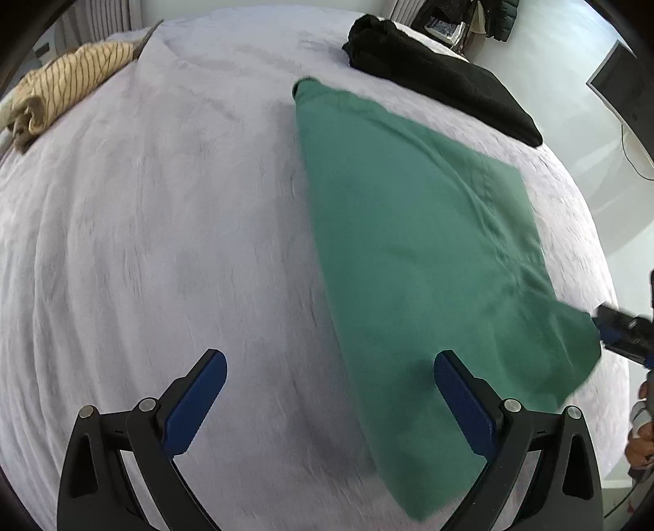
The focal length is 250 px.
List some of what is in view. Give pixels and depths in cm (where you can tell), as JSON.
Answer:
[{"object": "striped garment", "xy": [70, 82]}, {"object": "bed", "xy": [164, 225], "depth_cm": 18.0}, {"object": "dark garment", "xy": [442, 78], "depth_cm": 30.1}, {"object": "folded garment", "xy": [409, 253], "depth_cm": 15.7}]

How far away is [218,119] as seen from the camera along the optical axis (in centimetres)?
23.1

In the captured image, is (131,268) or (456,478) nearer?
(456,478)

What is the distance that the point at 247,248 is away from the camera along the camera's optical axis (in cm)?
18.3

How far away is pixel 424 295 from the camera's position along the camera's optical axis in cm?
14.8

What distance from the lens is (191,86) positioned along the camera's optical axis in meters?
0.252

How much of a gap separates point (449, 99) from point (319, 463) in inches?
20.86

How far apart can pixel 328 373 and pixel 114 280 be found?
187 mm

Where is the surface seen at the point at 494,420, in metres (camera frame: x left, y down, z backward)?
(-0.058, 0.048, -0.062)

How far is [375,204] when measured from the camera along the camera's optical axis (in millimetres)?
164

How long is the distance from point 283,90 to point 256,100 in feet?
0.135

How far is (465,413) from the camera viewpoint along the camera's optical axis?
0.268ft

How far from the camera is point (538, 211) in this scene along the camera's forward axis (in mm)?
261

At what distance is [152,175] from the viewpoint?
195 millimetres

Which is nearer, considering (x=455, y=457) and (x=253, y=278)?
(x=455, y=457)

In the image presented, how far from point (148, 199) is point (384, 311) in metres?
0.223

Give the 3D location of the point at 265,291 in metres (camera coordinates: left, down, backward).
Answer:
(0.042, 0.009, -0.173)
